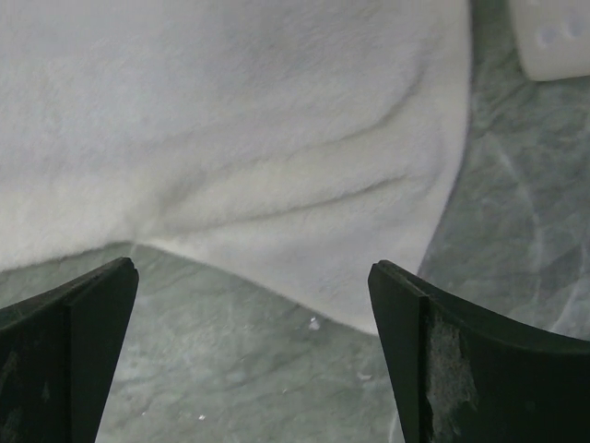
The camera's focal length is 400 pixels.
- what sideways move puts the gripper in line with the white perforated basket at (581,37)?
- 9.8 cm to the right, more or less.
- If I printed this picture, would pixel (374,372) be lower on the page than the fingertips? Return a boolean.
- True.
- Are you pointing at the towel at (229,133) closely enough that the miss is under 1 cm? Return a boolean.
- False
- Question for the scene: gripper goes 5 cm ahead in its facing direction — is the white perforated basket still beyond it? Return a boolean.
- False
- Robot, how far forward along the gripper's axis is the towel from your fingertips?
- About 5.9 cm, forward only.
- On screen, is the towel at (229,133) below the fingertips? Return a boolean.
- False.
